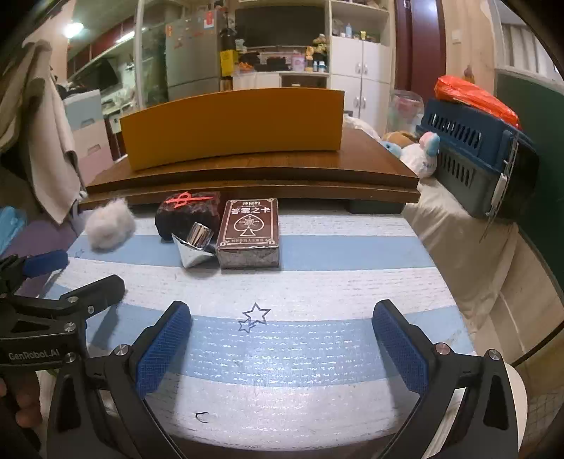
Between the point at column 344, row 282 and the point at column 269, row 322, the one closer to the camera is the point at column 269, row 322.
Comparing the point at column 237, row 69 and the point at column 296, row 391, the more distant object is the point at column 237, row 69.
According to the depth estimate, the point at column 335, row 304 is 12 centimeters from the camera.
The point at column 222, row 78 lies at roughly 154 centimeters from the camera.
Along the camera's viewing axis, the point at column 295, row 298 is 12 centimeters out.
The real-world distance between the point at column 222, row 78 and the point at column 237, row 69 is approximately 17 centimeters.
